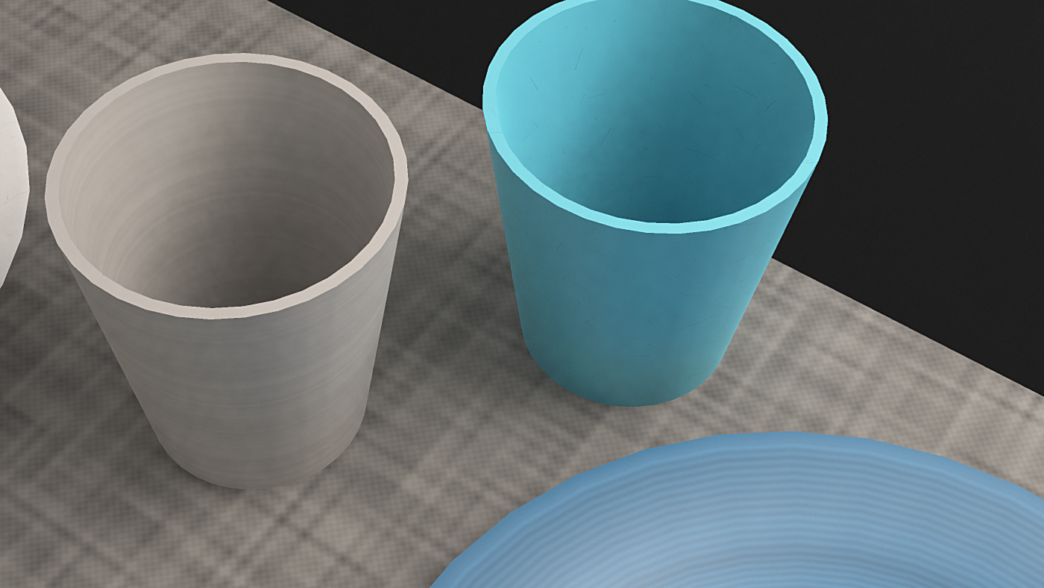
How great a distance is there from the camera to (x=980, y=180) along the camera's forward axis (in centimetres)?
90.9

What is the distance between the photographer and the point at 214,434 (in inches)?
16.00

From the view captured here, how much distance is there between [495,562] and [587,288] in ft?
0.224

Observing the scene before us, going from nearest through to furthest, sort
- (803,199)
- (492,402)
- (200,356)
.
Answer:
(200,356) < (492,402) < (803,199)

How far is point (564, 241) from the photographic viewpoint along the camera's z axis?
15.52 inches

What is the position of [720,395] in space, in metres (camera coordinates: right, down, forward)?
(0.053, 0.027, 0.457)

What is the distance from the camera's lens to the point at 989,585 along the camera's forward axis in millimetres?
411

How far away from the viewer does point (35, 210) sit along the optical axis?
48.8cm

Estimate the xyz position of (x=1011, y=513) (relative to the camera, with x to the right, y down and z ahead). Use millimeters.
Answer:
(120, 54, 418)

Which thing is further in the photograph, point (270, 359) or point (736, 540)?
point (736, 540)

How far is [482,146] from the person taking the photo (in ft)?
1.675

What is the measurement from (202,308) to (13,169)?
139 mm

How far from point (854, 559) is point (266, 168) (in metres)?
0.174

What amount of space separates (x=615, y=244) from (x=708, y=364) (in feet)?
0.247

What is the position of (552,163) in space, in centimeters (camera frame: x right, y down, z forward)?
(0.8, -3.5, 45.4)

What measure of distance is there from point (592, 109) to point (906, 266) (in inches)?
22.56

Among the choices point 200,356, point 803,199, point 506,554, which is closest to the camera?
point 200,356

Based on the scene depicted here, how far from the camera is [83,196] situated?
0.395 m

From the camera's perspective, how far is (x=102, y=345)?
459 millimetres

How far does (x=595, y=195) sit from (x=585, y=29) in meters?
0.056

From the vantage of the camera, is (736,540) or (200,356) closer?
(200,356)

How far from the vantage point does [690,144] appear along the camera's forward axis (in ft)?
1.496

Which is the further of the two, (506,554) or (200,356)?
(506,554)
